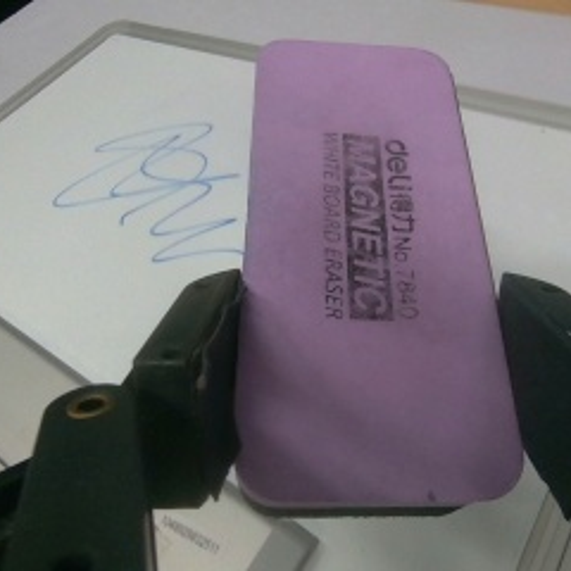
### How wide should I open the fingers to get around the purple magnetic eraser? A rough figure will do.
0.05 m

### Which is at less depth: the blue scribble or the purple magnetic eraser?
The purple magnetic eraser

